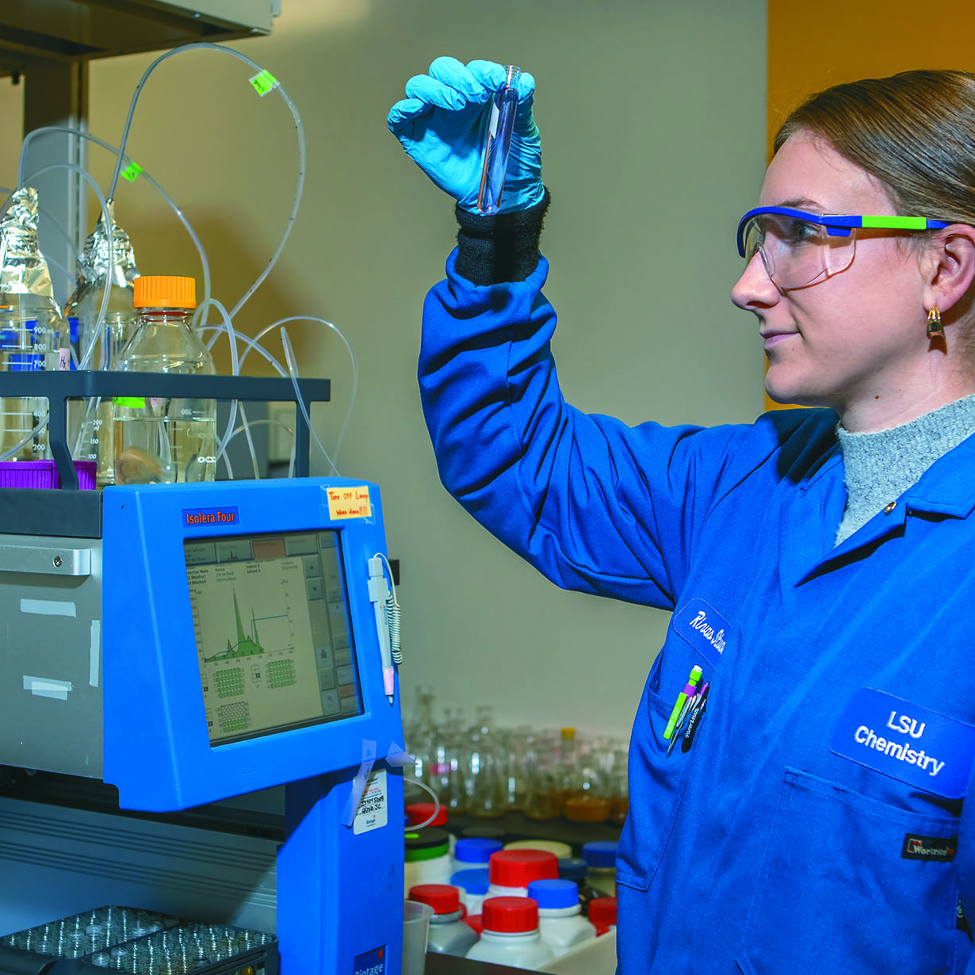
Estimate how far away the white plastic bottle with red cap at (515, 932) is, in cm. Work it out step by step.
Edges: (465, 954), (553, 954)
True size ≈ 12.5 cm
Apparent size = 553 − 465 = 88 px
Focal length ≈ 1350 px
Distance from the camera = focal length × true size ÷ apparent size = 1350 × 12.5 ÷ 88 = 191.8 cm
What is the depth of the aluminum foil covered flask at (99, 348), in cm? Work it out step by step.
Edges: (108, 205), (90, 460)
True size ≈ 29.9 cm
Apparent size = √((108 − 90)² + (460 − 205)²) = 256 px
Distance from the camera = focal length × true size ÷ apparent size = 1350 × 29.9 ÷ 256 = 157.7 cm
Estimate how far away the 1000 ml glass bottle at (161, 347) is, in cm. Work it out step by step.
Edges: (161, 275), (161, 483)
True size ≈ 23.3 cm
Apparent size = 483 − 275 = 208 px
Distance from the camera = focal length × true size ÷ apparent size = 1350 × 23.3 ÷ 208 = 151.2 cm
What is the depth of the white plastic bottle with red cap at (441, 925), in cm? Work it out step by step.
Edges: (432, 884), (457, 956)
True size ≈ 11.3 cm
Apparent size = √((457 − 432)² + (956 − 884)²) = 76 px
Distance from the camera = focal length × true size ÷ apparent size = 1350 × 11.3 ÷ 76 = 200.7 cm
